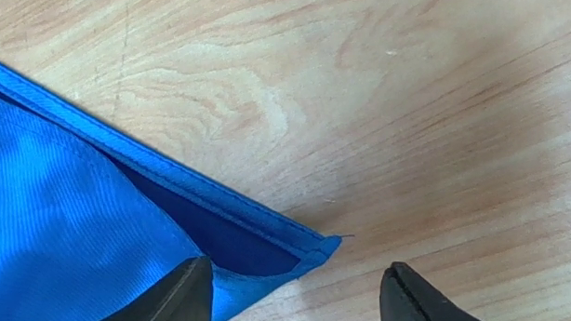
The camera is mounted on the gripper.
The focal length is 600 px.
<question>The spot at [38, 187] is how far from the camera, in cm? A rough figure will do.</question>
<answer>21 cm</answer>
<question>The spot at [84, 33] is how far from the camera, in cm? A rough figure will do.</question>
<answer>20 cm</answer>
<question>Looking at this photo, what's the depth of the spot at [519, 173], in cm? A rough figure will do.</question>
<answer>16 cm</answer>
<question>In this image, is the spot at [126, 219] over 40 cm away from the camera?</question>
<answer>No</answer>
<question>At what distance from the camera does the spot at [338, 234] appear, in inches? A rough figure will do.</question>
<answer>7 in</answer>
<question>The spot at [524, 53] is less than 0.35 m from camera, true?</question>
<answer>Yes</answer>
